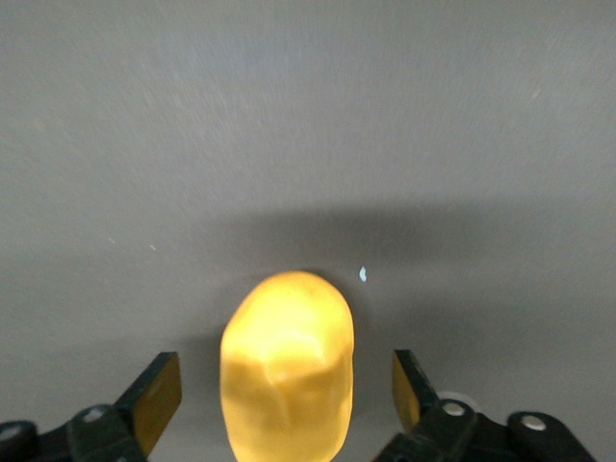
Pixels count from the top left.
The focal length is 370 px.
Measured from the camera, the surface at (112, 193) is 179 mm away.
Seen from the camera, the surface at (387, 47) lies at a depth of 174 mm.
The photo places the surface at (213, 281) at a depth of 188 mm.
Seen from the camera, the surface at (382, 371) lies at a depth of 199 mm.
The estimated distance from the surface at (112, 193) to the surface at (440, 189) is 160 mm.
The range from the camera to the surface at (163, 445) is 201 mm.
The surface at (60, 158) is at a depth of 175 mm.
Relative to the camera, the surface at (440, 189) sits at a depth of 185 mm.
